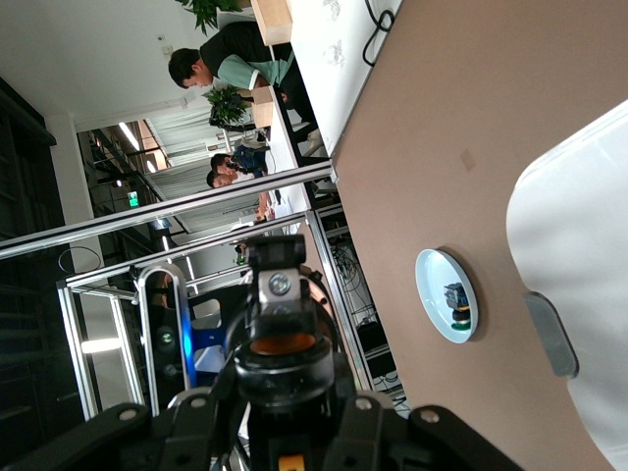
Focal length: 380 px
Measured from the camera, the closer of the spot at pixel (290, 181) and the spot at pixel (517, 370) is the spot at pixel (517, 370).
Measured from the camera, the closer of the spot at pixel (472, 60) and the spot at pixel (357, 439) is the spot at pixel (357, 439).
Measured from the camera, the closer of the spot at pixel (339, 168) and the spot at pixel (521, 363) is the spot at pixel (521, 363).
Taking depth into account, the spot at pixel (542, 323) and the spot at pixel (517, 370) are 373 mm apart.
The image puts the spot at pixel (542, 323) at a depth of 287 mm.
